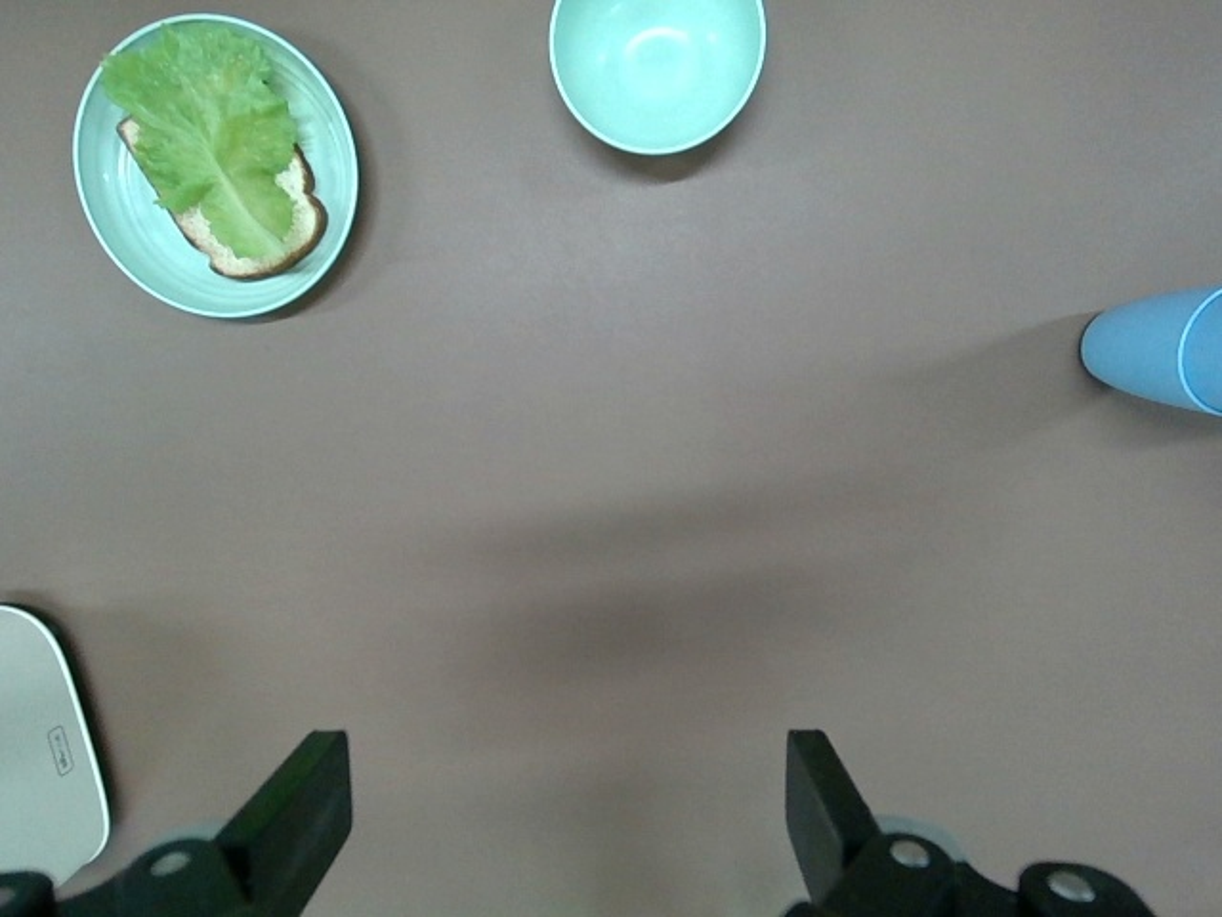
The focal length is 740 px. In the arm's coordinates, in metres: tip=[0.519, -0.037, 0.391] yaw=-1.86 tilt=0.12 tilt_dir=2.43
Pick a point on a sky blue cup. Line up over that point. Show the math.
Sky blue cup: pixel (1156, 348)
Going straight down, the gripper lands at: (628, 445)
Error right in the image ≈ 0.310 m
Error up in the image ≈ 0.069 m
Image right, in the arm's axes = (cos(yaw), sin(yaw)) = (cos(-1.86), sin(-1.86)) = (-0.285, -0.958)
Image up, in the arm's axes = (-sin(yaw), cos(yaw)) = (0.958, -0.285)
Move = error right × image right + error up × image up = 0.310 × (-0.285, -0.958) + 0.069 × (0.958, -0.285) = (-0.022, -0.317) m
New position = tip + move = (0.519, -0.037) + (-0.022, -0.317) = (0.497, -0.354) m
Length of the move = √((-0.022)² + (-0.317)²) = 0.318 m
Already lined up (within 0.02 m)? 0.318 ≥ 0.02, so no
